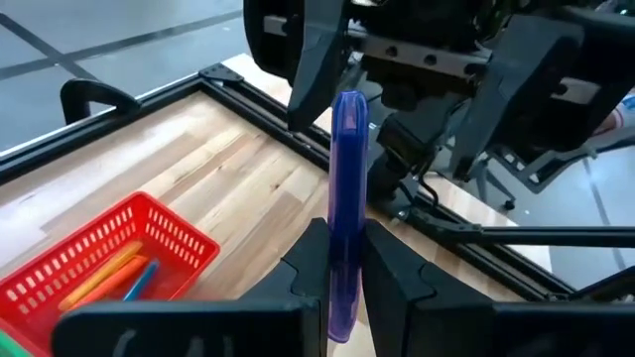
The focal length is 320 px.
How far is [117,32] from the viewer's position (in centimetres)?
199.2

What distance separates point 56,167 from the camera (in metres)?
0.39

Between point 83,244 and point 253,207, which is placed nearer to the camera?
point 83,244

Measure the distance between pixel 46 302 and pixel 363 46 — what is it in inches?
13.80

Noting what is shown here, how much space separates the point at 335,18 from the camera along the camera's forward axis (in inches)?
5.69

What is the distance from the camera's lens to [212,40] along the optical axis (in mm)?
2314

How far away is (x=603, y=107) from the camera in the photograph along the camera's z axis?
14.3 cm

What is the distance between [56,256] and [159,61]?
1.98 metres

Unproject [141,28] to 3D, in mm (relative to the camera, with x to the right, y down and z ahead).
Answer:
(-1182, -1016, 2112)

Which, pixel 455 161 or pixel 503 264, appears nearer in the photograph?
pixel 455 161

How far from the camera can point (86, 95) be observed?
438 millimetres

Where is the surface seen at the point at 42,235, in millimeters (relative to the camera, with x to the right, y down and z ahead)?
(-290, 57, 332)

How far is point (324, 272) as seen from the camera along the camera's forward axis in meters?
0.07

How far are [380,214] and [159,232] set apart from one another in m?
0.33

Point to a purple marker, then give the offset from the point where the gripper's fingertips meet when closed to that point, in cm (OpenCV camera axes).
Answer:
[348,198], offset (-0.2, -1.4, -1.7)

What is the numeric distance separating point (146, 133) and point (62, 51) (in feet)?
5.91

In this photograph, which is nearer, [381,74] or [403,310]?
[403,310]

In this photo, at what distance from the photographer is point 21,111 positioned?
1386mm
